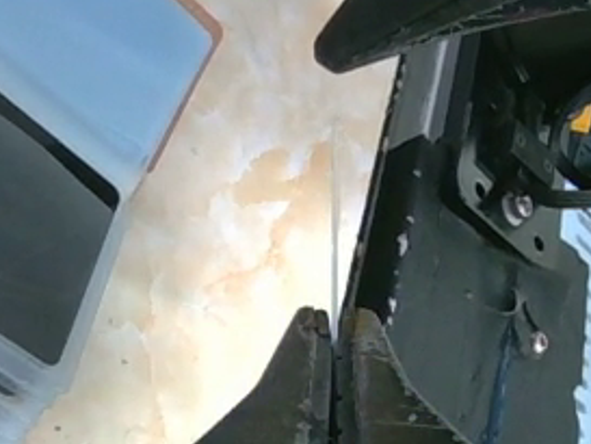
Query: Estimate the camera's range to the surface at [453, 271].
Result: 34 cm
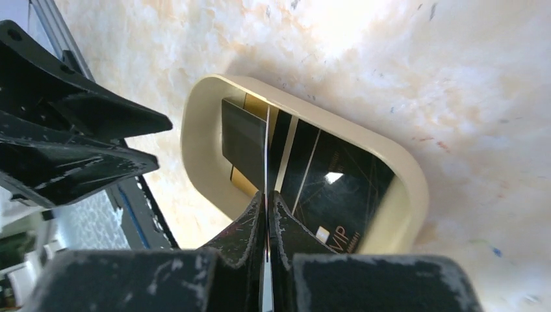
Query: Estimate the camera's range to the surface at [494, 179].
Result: 14 cm
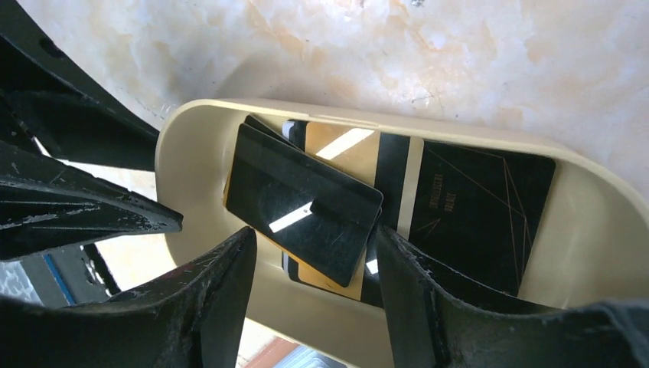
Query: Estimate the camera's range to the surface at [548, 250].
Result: 13 cm
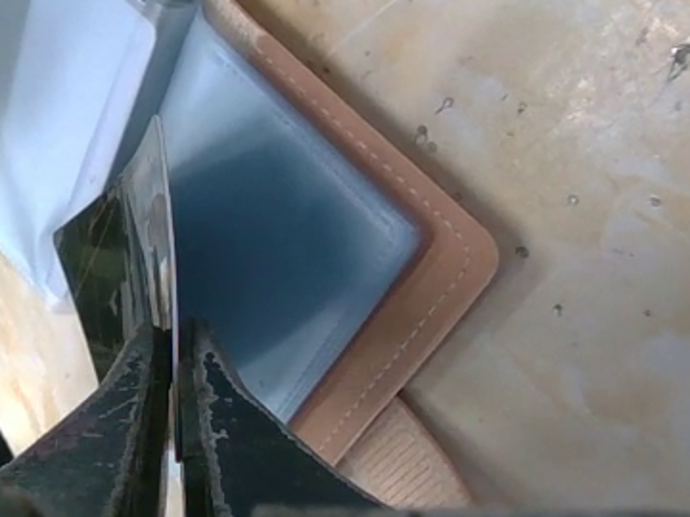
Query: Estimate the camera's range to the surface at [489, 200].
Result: 14 cm
